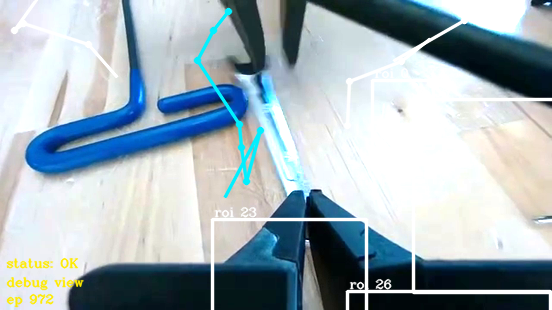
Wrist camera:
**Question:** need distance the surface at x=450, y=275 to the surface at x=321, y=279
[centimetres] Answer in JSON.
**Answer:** {"estimate_cm": 5.8}

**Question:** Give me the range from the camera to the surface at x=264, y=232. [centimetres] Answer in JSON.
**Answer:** {"estimate_cm": 7.2}

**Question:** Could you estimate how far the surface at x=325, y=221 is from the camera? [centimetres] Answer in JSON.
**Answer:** {"estimate_cm": 8.0}

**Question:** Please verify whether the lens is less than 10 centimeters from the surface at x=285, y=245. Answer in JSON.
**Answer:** {"estimate": true}

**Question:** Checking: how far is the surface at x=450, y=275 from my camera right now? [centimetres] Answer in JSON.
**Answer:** {"estimate_cm": 3.5}

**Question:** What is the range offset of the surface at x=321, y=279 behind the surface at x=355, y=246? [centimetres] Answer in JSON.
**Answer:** {"estimate_cm": 2.4}

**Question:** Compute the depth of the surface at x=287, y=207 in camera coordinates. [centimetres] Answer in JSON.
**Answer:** {"estimate_cm": 8.9}

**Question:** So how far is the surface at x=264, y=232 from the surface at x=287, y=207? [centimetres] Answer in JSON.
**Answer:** {"estimate_cm": 1.9}

